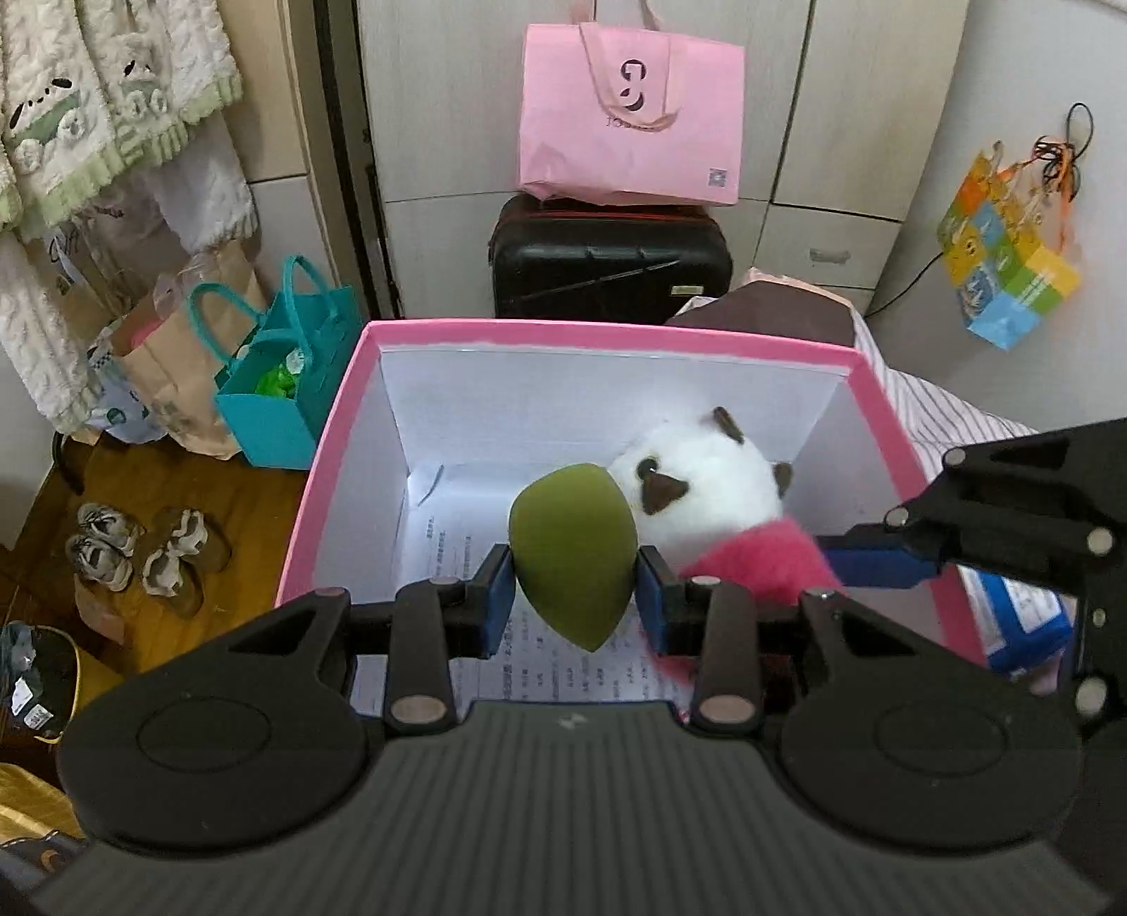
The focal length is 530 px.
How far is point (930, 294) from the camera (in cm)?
87.5
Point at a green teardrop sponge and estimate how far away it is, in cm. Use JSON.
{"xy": [573, 535], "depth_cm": 14.2}
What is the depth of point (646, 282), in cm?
72.2
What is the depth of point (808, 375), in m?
0.206
